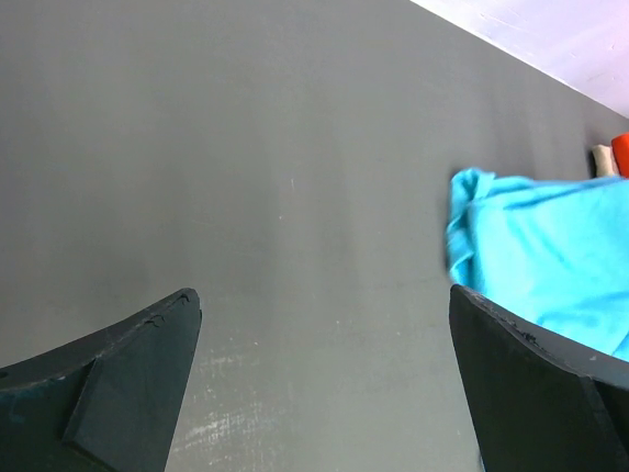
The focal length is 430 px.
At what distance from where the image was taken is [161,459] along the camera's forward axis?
0.377 ft

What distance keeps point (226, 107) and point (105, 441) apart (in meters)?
0.191

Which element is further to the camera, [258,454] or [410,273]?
[410,273]

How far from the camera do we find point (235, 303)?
22.6 centimetres

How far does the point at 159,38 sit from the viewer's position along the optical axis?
222 mm

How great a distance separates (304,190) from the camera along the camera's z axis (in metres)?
0.265

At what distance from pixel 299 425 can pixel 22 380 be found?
0.191 m

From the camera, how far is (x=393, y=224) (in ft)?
1.014

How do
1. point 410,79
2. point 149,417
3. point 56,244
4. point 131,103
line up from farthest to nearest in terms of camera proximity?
point 410,79, point 131,103, point 56,244, point 149,417

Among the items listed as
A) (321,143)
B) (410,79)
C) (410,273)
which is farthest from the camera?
(410,79)

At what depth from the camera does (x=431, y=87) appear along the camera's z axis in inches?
14.27

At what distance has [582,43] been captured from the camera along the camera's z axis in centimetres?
45.4

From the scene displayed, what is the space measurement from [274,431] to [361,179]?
168 millimetres

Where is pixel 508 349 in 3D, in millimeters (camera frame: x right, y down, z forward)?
(45, 27, 99)

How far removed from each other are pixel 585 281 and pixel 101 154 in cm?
37.8

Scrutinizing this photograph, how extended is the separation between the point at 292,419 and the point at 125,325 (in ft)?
0.513

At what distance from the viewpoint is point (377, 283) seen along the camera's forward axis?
29.0cm

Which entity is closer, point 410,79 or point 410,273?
point 410,273

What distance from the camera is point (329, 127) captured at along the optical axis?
28.5 centimetres

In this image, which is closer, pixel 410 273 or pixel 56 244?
pixel 56 244

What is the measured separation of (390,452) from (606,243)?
0.259m

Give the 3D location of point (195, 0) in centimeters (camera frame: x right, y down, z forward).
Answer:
(-6.6, -13.1, 23.9)

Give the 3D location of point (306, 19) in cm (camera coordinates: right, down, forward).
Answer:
(-0.5, -14.5, 28.7)
